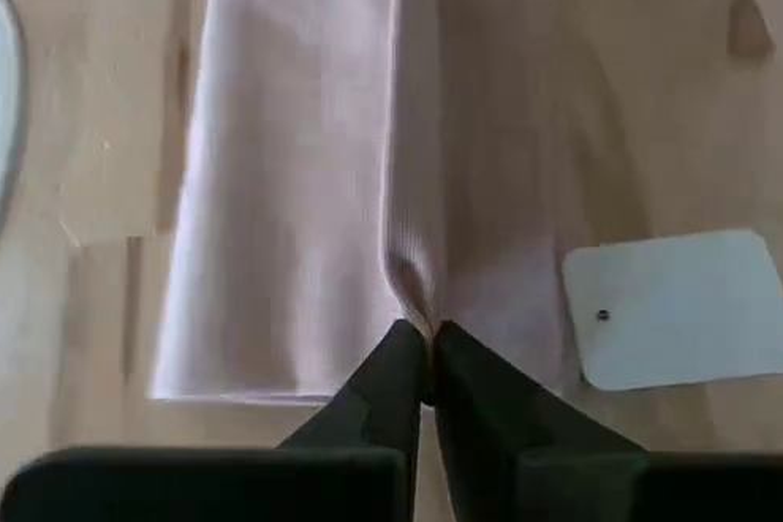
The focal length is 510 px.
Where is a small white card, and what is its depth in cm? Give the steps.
Location: (682, 307)
Edges: (675, 237), (692, 383)
Size in the image = sqrt((692 - 675)**2 + (383 - 237)**2) = 147 px
Actual size ~ 3.8 cm
Depth = focal length * actual size / size in the image = 510 * 3.8 / 147 = 13.2 cm
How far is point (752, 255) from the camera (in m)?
0.132
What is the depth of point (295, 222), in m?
0.154
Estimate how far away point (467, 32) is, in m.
0.167
